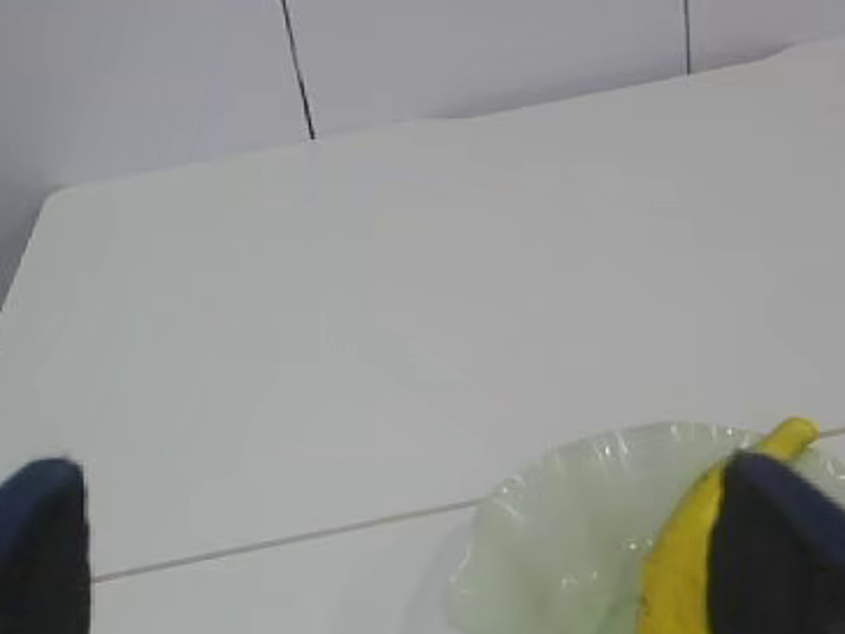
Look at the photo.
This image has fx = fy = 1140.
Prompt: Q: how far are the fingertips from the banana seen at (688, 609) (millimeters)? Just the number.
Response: 435

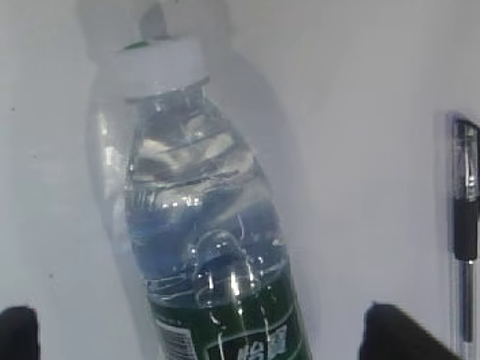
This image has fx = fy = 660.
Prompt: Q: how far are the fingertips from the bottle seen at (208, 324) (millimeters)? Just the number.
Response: 128

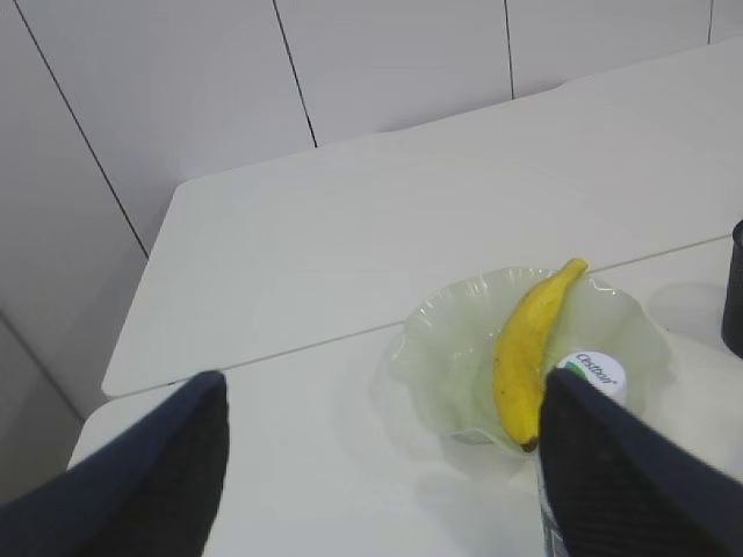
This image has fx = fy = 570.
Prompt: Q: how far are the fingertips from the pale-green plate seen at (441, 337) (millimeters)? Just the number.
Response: 425

